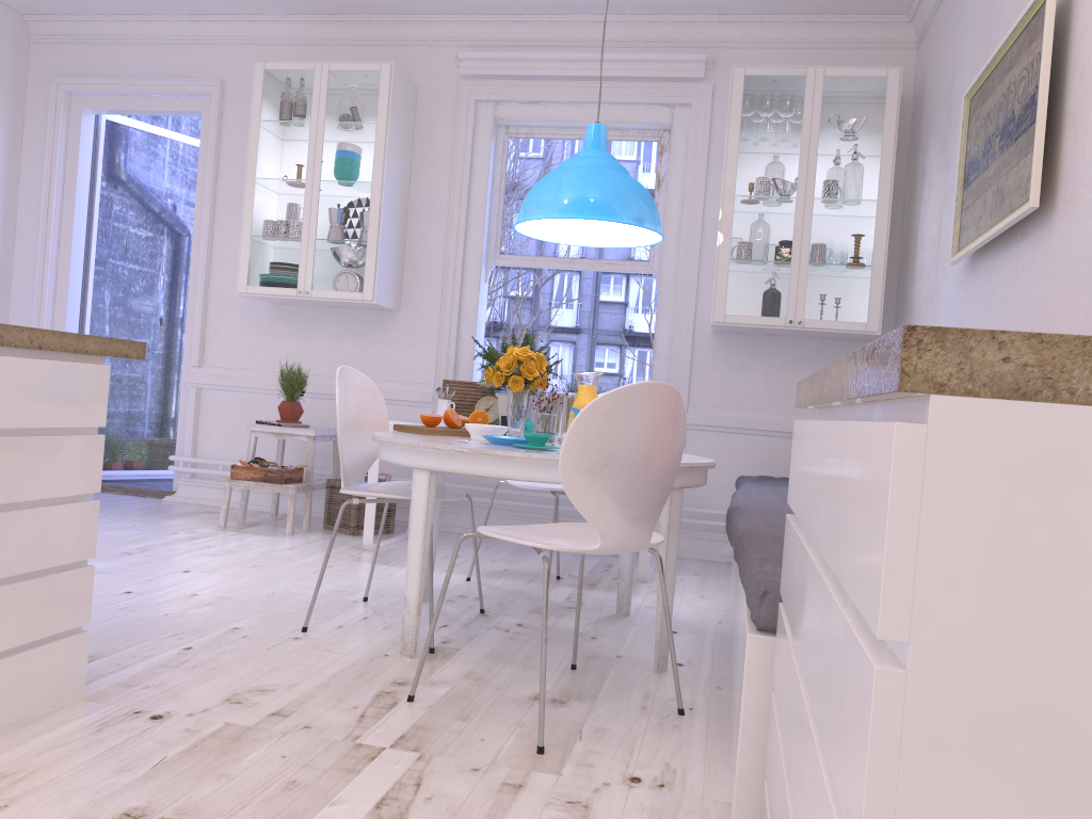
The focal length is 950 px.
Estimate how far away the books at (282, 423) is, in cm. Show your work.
Endpoints: (255, 421), (308, 424)
Physical span ≈ 29.1 cm
Span in pixels = √((308 - 255)² + (424 - 421)²) = 53 px
Distance from the camera = focal length × physical span / span in pixels = 950 × 29.1 / 53 = 521.6 cm
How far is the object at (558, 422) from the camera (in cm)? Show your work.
Endpoints: (555, 391), (555, 446)
Physical span ≈ 19.8 cm
Span in pixels = 446 - 391 = 55 px
Distance from the camera = focal length × physical span / span in pixels = 950 × 19.8 / 55 = 342.0 cm
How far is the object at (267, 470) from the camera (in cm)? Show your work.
Endpoints: (231, 468), (303, 475)
Physical span ≈ 37.5 cm
Span in pixels = √((303 - 231)² + (475 - 468)²) = 72 px
Distance from the camera = focal length × physical span / span in pixels = 950 × 37.5 / 72 = 494.8 cm
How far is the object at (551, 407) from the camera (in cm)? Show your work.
Endpoints: (554, 359), (551, 445)
Physical span ≈ 29.0 cm
Span in pixels = √((554 - 551)² + (445 - 359)²) = 86 px
Distance from the camera = focal length × physical span / span in pixels = 950 × 29.0 / 86 = 320.3 cm
